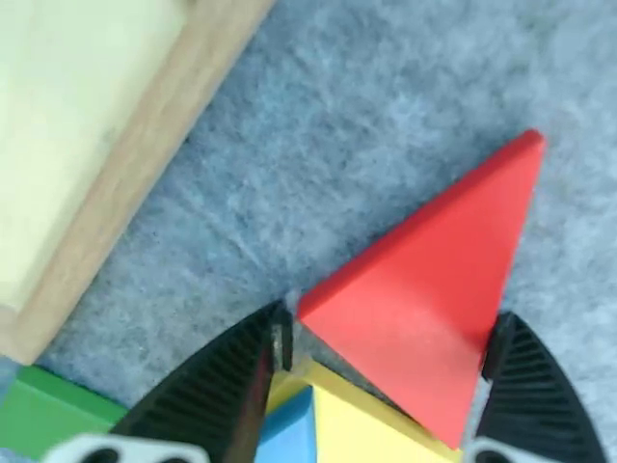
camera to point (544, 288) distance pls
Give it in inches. The camera is 4.3 inches from point (544, 288).
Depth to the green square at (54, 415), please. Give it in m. Roughly 0.130 meters.
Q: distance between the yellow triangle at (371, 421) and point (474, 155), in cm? Roughly 7.7 centimeters.
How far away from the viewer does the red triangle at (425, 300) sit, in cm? About 10.2 centimeters.
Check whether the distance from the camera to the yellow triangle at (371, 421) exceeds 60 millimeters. Yes
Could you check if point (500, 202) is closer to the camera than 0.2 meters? Yes
